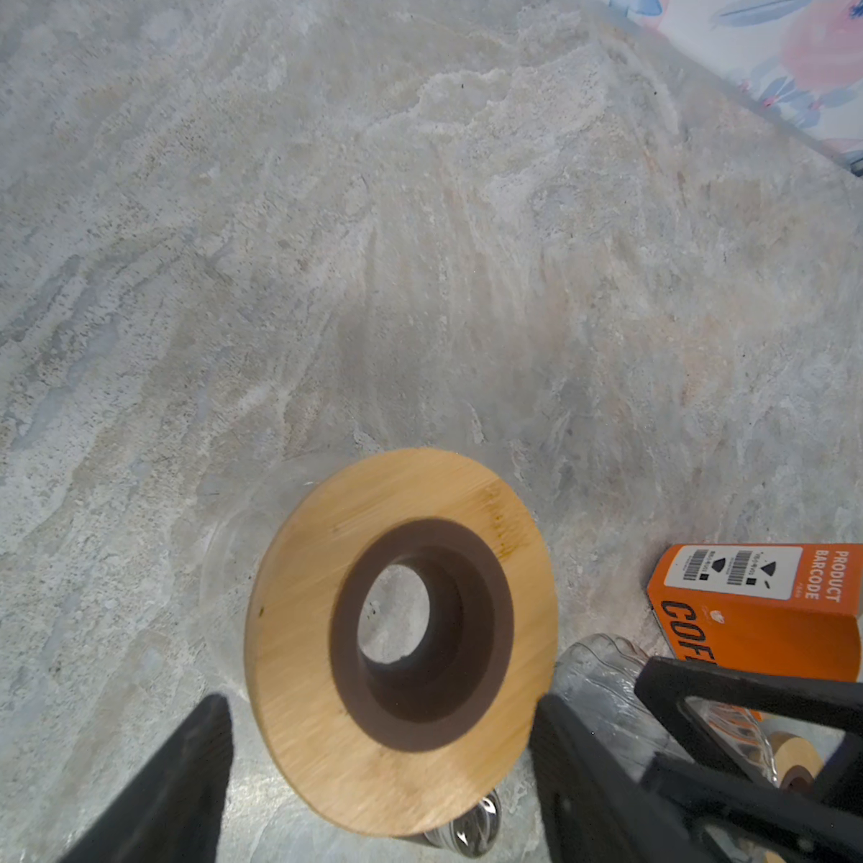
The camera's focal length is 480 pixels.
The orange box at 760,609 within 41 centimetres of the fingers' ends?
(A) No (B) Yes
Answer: B
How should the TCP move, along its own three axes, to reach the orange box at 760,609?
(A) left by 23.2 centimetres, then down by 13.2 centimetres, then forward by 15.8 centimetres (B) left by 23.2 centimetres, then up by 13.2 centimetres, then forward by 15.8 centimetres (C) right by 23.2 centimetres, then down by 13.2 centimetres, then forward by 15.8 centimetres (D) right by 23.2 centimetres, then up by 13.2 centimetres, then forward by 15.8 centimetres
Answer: C
